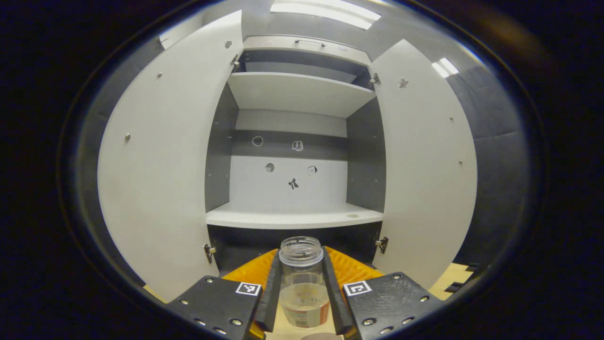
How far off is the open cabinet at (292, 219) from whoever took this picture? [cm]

About 38.0 centimetres

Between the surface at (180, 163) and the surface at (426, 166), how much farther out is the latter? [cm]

About 5.6 centimetres

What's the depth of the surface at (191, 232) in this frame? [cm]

About 21.2 centimetres

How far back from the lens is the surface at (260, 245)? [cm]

About 55.8 centimetres

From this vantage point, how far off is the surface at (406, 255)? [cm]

About 25.6 centimetres

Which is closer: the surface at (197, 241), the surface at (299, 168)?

The surface at (197, 241)

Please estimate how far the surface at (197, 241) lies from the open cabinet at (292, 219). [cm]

About 24.8 centimetres

